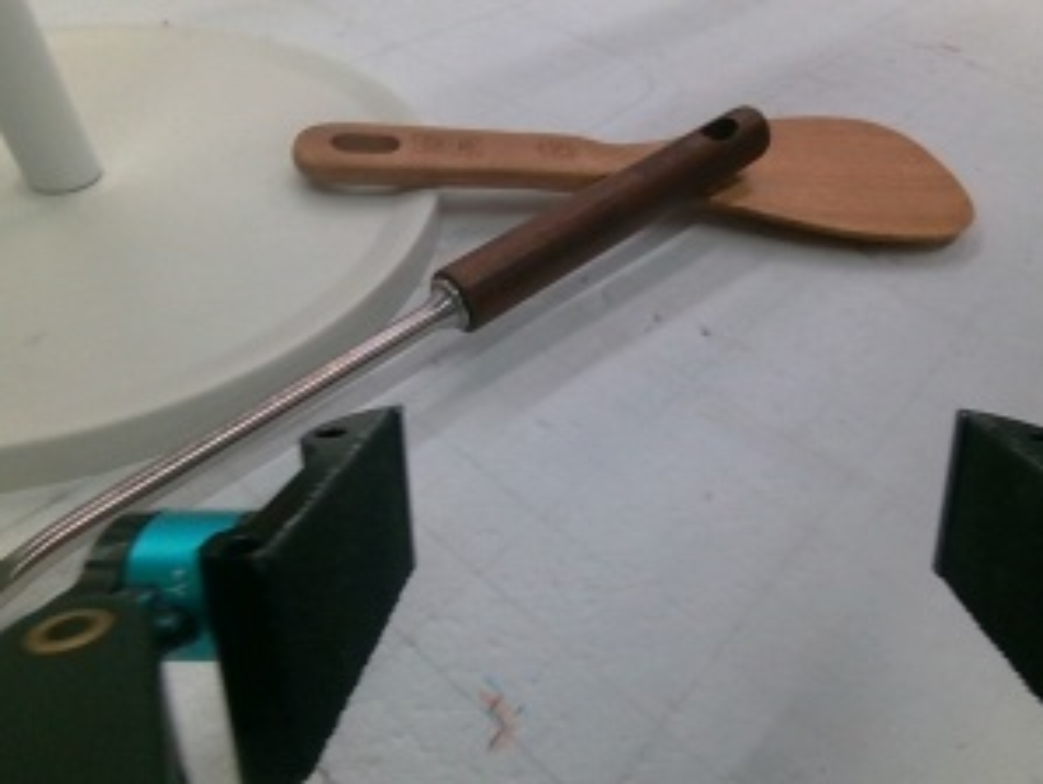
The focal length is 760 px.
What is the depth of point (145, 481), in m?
0.15
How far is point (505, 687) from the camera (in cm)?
14.0
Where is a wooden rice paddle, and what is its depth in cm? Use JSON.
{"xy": [845, 183], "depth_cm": 25.9}
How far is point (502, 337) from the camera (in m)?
0.20
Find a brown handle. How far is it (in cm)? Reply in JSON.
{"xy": [348, 152], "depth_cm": 22.8}
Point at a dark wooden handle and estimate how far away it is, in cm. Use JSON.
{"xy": [502, 271], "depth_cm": 18.6}
